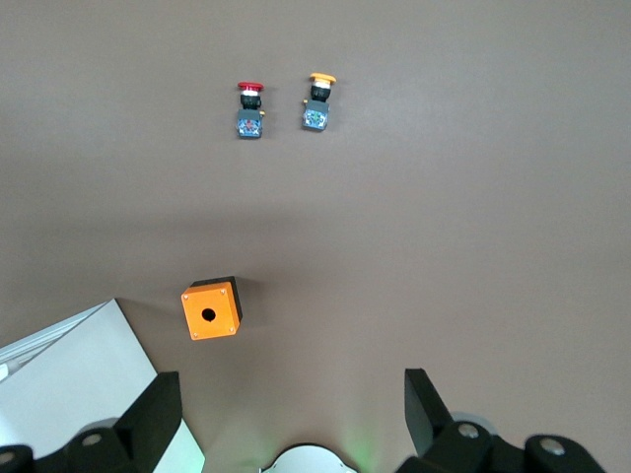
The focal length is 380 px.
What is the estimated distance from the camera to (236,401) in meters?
0.702

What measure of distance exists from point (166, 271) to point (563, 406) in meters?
0.761

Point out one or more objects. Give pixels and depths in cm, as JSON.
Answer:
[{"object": "orange box", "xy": [212, 309], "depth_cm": 59.6}]

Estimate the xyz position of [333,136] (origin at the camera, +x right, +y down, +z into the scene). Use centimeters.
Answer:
(2.5, -15.9, 59.5)

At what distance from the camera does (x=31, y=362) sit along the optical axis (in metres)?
0.447

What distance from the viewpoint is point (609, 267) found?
64.3cm

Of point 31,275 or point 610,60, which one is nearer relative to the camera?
point 610,60

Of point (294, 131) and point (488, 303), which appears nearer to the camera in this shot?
point (294, 131)

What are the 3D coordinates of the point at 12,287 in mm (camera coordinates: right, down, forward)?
(-524, 84, 647)

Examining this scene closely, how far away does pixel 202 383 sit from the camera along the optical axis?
69.3 cm

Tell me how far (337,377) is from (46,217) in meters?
0.565

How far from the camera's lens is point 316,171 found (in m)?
0.607

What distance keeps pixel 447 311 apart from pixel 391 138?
0.311 meters

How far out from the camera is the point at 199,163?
60.4 cm

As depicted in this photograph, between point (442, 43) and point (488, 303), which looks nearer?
point (442, 43)

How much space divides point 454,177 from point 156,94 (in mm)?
482

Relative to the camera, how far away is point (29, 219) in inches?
24.49

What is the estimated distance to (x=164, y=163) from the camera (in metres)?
0.604
